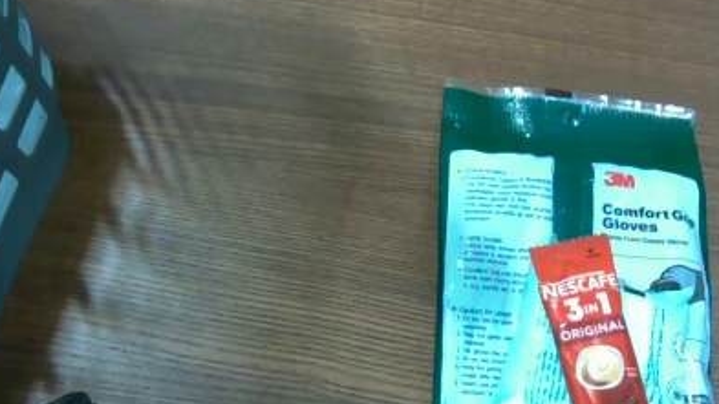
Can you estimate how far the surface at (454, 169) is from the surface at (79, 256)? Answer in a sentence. As the crow flies, the surface at (79, 256) to the surface at (454, 169) is 17.8 centimetres.
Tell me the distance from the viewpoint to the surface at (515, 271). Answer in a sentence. The range from the camera to the surface at (515, 271) is 26.3 centimetres.
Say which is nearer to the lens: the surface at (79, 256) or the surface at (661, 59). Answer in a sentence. Checking the surface at (79, 256) against the surface at (661, 59), the one with less depth is the surface at (79, 256).
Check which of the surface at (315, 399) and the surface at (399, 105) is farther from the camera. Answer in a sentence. In this photo, of the surface at (315, 399) and the surface at (399, 105), the more distant one is the surface at (399, 105).
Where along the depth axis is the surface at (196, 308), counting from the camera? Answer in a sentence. In this image, the depth of the surface at (196, 308) is roughly 27.3 centimetres.
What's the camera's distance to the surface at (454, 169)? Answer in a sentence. The range from the camera to the surface at (454, 169) is 28.9 centimetres.
